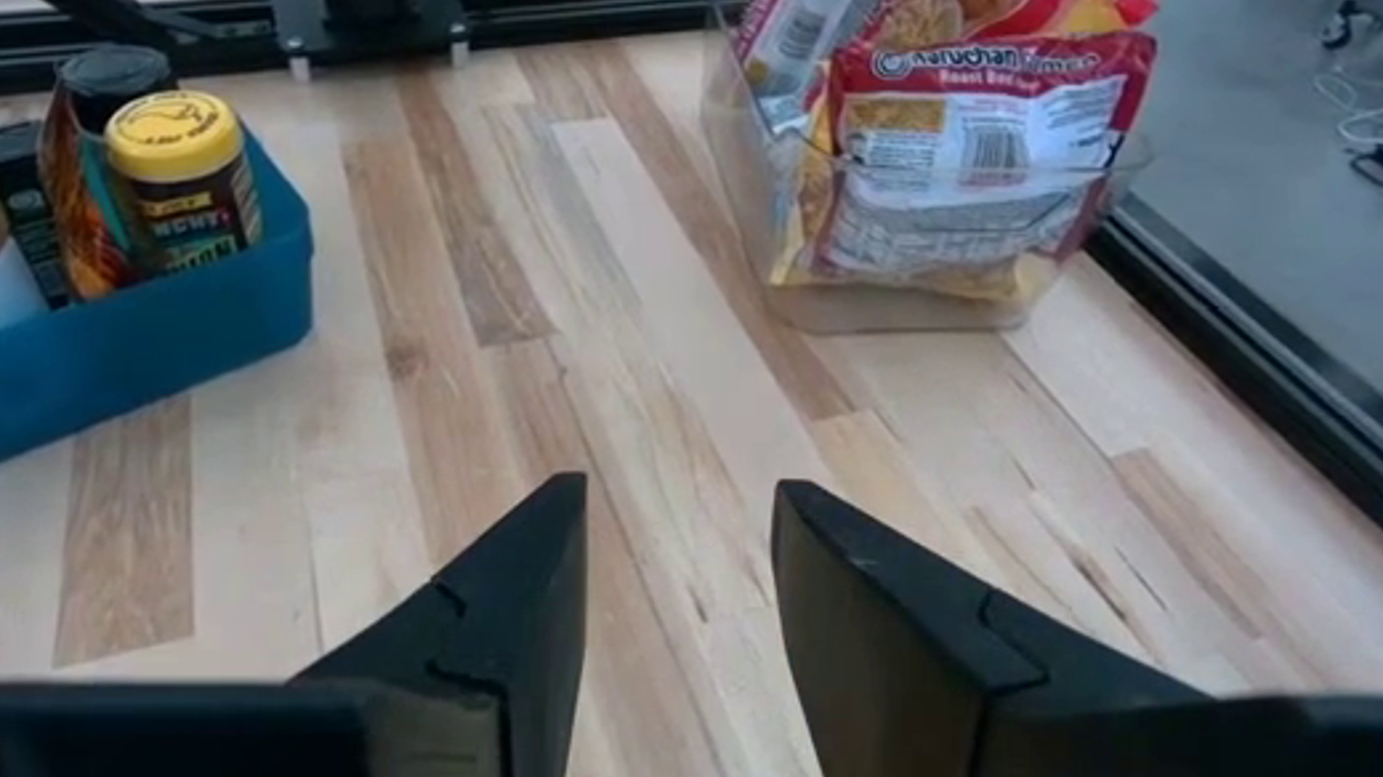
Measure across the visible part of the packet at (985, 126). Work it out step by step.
Actual size ≈ 10.9 cm
Opposite edges: (981, 42), (993, 273)
Size in pixels = √((993 - 981)² + (273 - 42)²) = 231 px
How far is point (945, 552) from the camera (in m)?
0.358
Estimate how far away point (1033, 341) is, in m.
0.450
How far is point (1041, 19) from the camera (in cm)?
40.0
